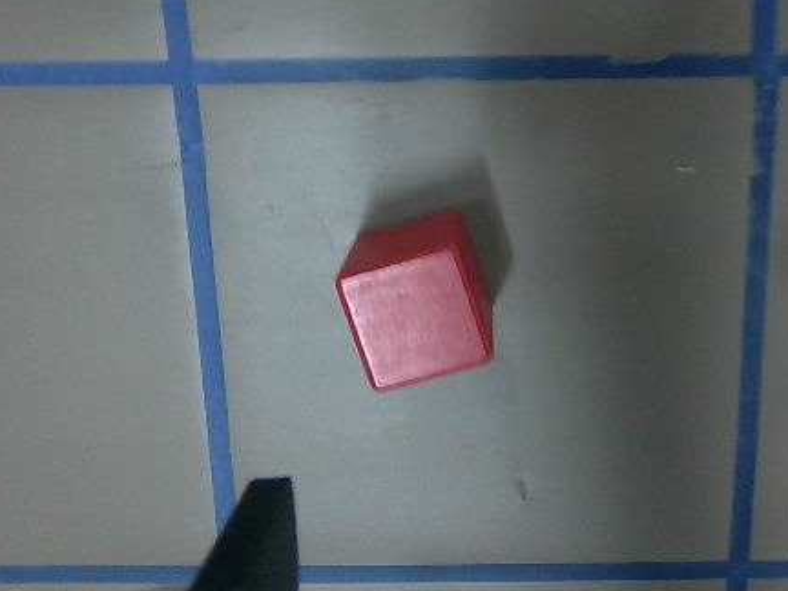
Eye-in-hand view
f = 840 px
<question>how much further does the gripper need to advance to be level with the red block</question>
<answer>about 14.6 cm</answer>
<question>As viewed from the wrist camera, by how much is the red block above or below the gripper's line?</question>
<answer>0.5 cm up</answer>
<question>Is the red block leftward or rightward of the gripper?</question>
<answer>left</answer>
